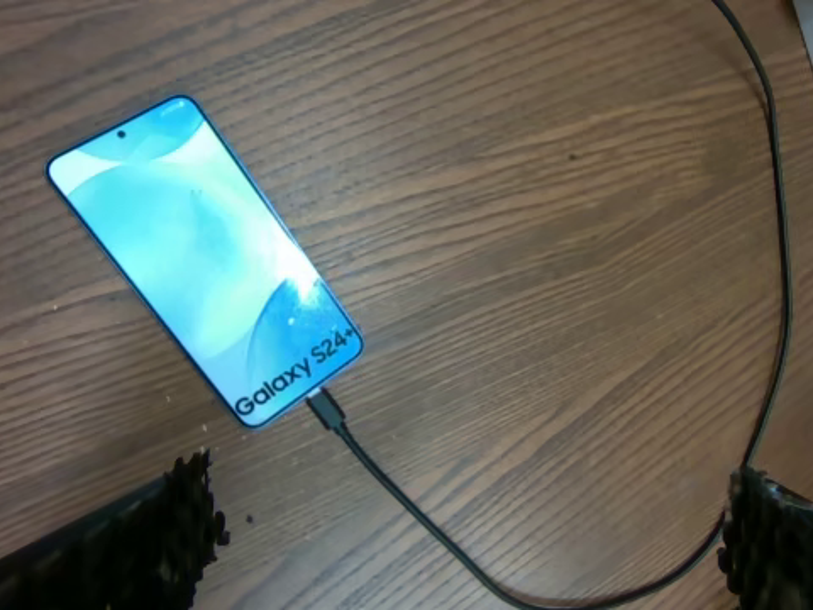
The gripper's remaining advance to be level with the phone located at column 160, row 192 is 18.9 cm.
The horizontal offset in the image from the tool tip to the phone is 15.1 cm to the left.
